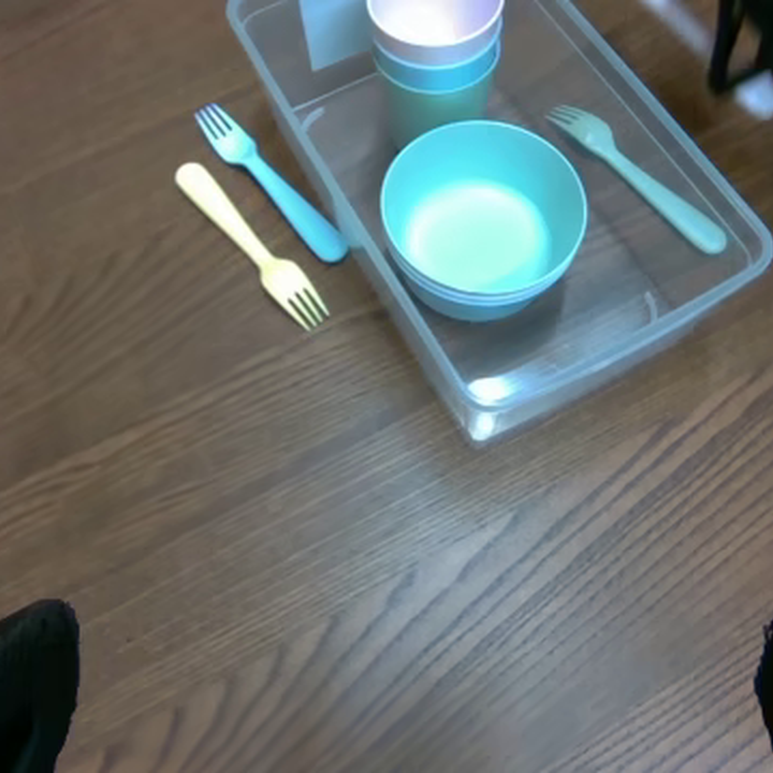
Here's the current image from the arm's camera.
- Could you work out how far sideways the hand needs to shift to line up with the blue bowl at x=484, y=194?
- Close to 4.1 centimetres to the right.
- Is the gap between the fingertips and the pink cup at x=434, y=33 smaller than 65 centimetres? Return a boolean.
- true
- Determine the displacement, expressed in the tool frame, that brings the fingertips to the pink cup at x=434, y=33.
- Go 0.8 centimetres to the right, 8.0 centimetres up and 35.7 centimetres forward.
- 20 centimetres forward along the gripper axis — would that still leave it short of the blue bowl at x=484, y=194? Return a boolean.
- true
